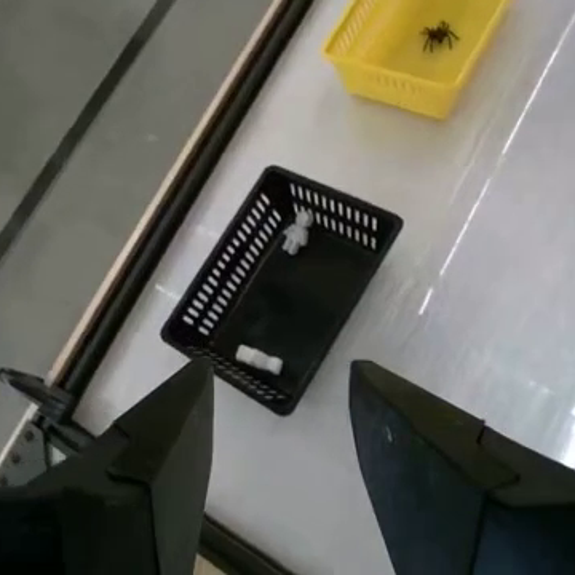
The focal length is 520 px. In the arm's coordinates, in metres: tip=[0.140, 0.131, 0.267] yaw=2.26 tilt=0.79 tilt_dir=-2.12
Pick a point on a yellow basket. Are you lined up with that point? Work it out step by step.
Yellow basket: at (420, 39)
Where the gripper would land if it went straight down: (381, 467)
Gap right in the image ≈ 0.072 m
Gap up in the image ≈ 0.351 m
Image right, in the arm's axes = (cos(yaw), sin(yaw)) = (cos(2.26), sin(2.26)) = (-0.636, 0.772)
Image up, in the arm's axes = (-sin(yaw), cos(yaw)) = (-0.772, -0.636)
Move = gap right × image right + gap up × image up = 0.072 × (-0.636, 0.772) + 0.351 × (-0.772, -0.636) = (-0.317, -0.168) m
Target = tip + move = (0.140, 0.131) + (-0.317, -0.168) = (-0.177, -0.037) m
Distance to move = √((-0.317)² + (-0.168)²) = 0.359 m
Lined up (within 0.02 m)? 0.359 ≥ 0.02, so no
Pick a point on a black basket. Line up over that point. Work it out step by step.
Black basket: at (289, 304)
Where the gripper would land if it went straight down: (381, 467)
Gap right in the image ≈ -0.057 m
Gap up in the image ≈ 0.123 m
Image right, in the arm's axes = (cos(yaw), sin(yaw)) = (cos(2.26), sin(2.26)) = (-0.636, 0.772)
Image up, in the arm's axes = (-sin(yaw), cos(yaw)) = (-0.772, -0.636)
Move = gap right × image right + gap up × image up = -0.057 × (-0.636, 0.772) + 0.123 × (-0.772, -0.636) = (-0.059, -0.122) m
Target = tip + move = (0.140, 0.131) + (-0.059, -0.122) = (0.081, 0.009) m
Distance to move = √((-0.059)² + (-0.122)²) = 0.136 m
Lined up before moving (within 0.02 m)? 0.136 ≥ 0.02, so no
